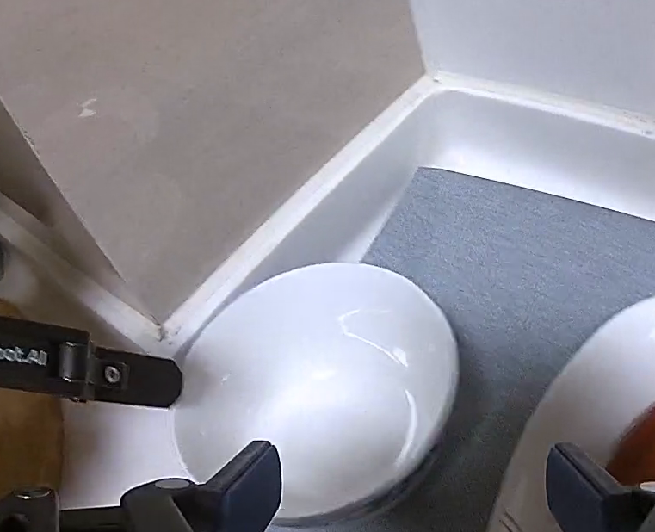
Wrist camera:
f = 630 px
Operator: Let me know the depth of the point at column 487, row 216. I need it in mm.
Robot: about 336 mm
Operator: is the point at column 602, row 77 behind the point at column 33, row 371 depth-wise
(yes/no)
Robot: yes
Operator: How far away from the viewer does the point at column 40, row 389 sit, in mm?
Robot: about 181 mm
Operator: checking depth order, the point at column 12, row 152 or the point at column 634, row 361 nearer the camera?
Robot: the point at column 634, row 361
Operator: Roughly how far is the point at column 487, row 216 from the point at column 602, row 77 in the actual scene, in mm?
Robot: about 97 mm
